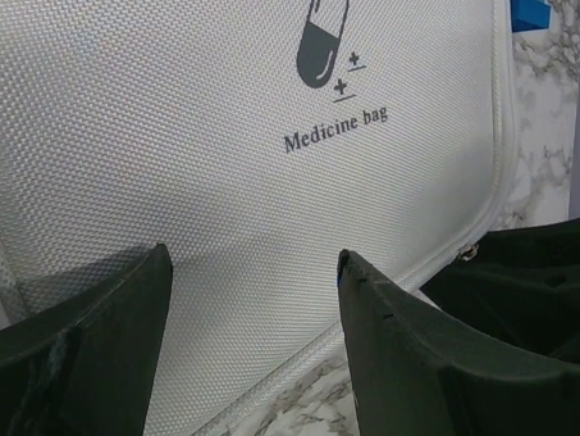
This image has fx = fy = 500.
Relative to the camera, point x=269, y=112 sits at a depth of 16.3 cm.
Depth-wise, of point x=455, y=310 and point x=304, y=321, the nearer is point x=304, y=321.
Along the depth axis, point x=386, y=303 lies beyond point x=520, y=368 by 3.3 cm.
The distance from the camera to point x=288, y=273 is 18.4 cm.
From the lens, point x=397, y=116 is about 20.8 cm away.
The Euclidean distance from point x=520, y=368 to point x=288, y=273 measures 12.1 cm.
